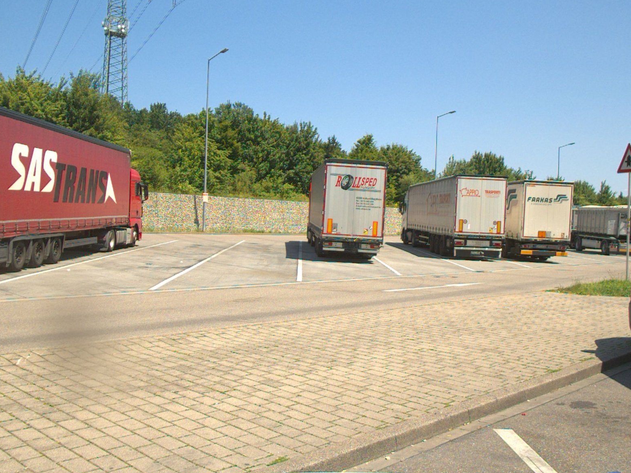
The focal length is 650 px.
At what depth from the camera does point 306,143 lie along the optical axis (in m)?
61.2

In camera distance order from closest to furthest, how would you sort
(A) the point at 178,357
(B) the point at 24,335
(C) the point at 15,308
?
(A) the point at 178,357
(B) the point at 24,335
(C) the point at 15,308

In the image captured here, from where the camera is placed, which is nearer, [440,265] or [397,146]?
[440,265]

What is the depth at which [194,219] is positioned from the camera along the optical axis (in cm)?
4812

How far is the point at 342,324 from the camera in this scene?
944 centimetres

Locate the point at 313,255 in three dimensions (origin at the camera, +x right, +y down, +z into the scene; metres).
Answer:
(-0.11, 0.84, 29.71)

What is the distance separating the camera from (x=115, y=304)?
12.4 meters

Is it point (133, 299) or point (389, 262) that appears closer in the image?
point (133, 299)

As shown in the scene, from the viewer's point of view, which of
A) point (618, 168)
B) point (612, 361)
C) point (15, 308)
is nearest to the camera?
point (612, 361)

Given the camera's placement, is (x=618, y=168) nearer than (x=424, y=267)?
Yes

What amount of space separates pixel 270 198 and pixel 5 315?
4472 centimetres

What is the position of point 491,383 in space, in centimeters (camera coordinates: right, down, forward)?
(170, 135, 633)

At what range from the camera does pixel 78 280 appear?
54.1ft

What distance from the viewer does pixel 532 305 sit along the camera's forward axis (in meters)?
12.3

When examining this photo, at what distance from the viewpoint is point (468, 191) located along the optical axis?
32085mm

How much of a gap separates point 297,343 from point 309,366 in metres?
1.30

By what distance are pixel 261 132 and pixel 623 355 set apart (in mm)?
51158

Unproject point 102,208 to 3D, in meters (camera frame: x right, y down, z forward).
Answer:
(-7.91, -1.00, 24.33)

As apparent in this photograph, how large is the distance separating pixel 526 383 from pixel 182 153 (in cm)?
4770

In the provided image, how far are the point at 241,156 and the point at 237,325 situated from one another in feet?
156

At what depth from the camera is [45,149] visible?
18.8m

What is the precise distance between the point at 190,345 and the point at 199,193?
43653 mm

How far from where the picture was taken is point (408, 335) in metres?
8.72
